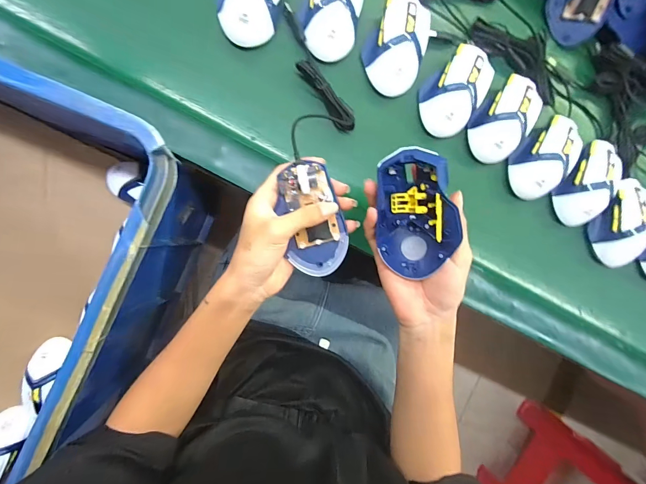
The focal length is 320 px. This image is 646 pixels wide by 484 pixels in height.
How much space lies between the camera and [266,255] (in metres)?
0.291

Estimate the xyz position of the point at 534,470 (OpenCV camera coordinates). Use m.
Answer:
(0.762, 0.824, 1.157)

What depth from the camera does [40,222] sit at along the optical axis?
1.726ft

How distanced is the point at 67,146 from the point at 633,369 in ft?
3.019

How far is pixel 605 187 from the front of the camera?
16.59 inches

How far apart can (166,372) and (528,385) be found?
149.7cm

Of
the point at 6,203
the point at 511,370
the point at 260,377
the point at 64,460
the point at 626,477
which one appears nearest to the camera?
the point at 64,460

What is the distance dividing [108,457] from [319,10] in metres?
0.505

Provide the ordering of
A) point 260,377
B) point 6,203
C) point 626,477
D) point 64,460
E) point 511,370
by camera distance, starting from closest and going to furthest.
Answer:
point 64,460 → point 260,377 → point 6,203 → point 626,477 → point 511,370

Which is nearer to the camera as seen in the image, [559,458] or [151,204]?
[151,204]

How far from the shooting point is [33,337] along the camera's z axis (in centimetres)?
55.2

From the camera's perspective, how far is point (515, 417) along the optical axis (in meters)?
1.230

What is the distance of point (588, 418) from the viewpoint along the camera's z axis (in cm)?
113.6

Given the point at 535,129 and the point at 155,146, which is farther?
the point at 535,129

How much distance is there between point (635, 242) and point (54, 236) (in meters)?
0.882

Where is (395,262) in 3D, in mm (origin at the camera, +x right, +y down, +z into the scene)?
(73, 21, 328)

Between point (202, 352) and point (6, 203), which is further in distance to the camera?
point (6, 203)

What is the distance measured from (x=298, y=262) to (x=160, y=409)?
0.649 ft

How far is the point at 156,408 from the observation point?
31.4 cm

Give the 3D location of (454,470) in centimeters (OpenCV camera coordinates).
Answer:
(14.7, 25.5, 35.8)

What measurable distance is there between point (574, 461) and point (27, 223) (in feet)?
5.375

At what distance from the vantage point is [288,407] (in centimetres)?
40.3

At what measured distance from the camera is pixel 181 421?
0.345m
